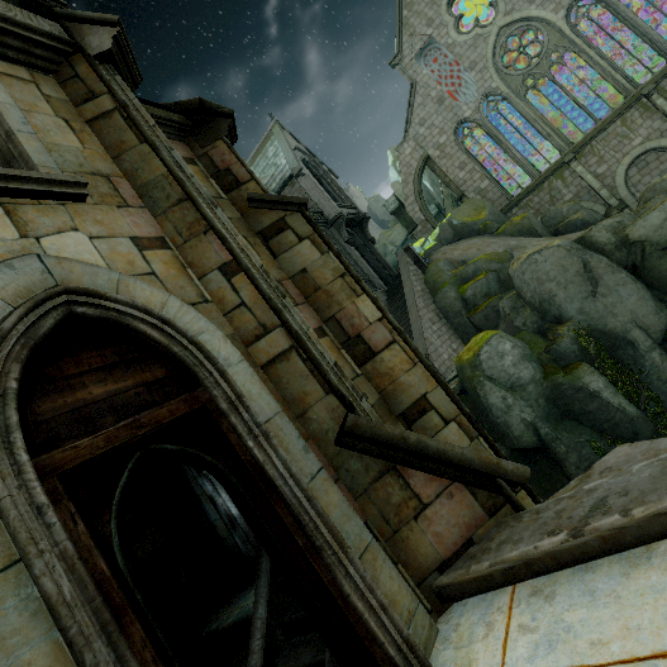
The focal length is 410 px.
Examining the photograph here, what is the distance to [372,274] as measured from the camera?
26.2m

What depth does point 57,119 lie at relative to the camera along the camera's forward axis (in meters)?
4.31

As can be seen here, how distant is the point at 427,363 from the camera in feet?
20.6

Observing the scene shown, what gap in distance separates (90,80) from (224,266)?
303cm

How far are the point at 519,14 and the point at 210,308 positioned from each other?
33478mm

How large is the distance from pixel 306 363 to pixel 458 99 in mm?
32112

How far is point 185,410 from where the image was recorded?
10.5 ft

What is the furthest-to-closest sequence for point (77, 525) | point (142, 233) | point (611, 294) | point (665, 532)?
1. point (611, 294)
2. point (142, 233)
3. point (665, 532)
4. point (77, 525)

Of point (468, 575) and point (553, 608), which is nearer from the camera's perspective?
point (553, 608)

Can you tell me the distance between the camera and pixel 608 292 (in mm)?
15069

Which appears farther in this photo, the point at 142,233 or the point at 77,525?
the point at 142,233

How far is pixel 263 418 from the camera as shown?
364 cm

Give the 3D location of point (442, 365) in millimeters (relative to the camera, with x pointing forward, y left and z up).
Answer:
(18596, -4871, -1415)

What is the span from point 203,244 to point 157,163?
1.19 m

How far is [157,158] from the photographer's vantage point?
15.1ft

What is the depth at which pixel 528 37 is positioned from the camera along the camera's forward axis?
1608 inches

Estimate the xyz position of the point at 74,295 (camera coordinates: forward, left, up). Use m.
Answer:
(3.06, 2.04, 0.30)

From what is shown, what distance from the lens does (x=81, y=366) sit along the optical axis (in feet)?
9.63

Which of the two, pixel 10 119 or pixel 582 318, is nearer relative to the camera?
pixel 10 119

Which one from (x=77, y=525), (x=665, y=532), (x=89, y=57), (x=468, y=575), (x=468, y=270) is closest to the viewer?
(x=77, y=525)

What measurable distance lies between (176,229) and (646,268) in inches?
665

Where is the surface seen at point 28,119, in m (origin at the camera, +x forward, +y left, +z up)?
(4.00, 3.16, 2.22)

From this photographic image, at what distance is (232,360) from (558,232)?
27.0m
